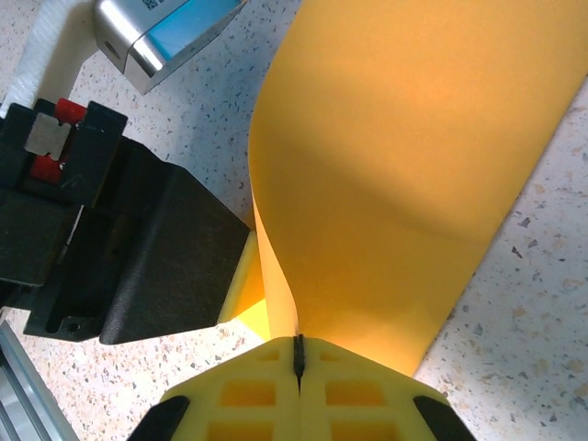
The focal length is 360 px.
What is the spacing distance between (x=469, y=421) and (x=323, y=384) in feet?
0.272

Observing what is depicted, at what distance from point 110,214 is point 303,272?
7.6 cm

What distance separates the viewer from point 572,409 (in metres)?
0.107

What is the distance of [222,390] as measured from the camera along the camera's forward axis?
6.7cm

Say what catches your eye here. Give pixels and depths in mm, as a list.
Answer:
- paper [405,155]: 134 mm

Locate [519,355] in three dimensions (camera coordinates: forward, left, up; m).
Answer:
(0.115, -0.072, -0.042)

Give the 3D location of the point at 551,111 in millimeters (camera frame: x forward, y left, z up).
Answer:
(114, -82, 36)

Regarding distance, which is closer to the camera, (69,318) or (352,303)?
(69,318)

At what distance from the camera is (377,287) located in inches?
5.26

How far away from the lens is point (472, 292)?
12.3 cm

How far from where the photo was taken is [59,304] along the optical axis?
10.7 centimetres

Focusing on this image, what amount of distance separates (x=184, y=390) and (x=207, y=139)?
0.150 metres

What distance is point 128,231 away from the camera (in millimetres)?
112

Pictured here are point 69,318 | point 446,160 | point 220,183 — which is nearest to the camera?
point 69,318

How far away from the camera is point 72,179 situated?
0.082 meters

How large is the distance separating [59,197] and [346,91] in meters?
0.111

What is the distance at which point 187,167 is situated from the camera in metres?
0.198
